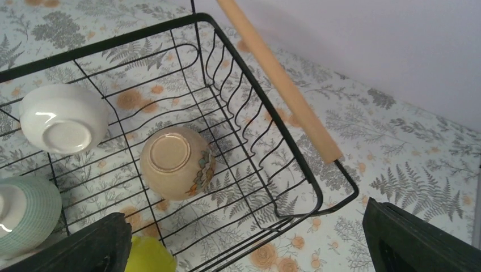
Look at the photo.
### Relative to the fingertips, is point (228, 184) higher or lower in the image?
higher

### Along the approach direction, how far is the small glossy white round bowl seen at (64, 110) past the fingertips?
0.226 metres

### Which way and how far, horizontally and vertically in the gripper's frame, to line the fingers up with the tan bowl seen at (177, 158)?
left by 0.094 metres, down by 0.096 metres

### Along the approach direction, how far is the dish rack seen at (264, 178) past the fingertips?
0.274 metres

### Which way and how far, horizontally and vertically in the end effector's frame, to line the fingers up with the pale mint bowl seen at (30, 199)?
left by 0.287 metres, down by 0.140 metres

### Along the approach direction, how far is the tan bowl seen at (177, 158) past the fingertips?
0.212 metres

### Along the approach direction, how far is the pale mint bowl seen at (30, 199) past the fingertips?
0.175 metres

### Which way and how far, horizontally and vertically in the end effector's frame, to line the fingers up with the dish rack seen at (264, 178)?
right by 0.030 metres, down by 0.167 metres

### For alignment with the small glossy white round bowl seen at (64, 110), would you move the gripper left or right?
left

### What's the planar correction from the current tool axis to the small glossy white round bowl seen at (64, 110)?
left by 0.243 metres, down by 0.032 metres

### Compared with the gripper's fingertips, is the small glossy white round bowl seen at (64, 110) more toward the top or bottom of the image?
top

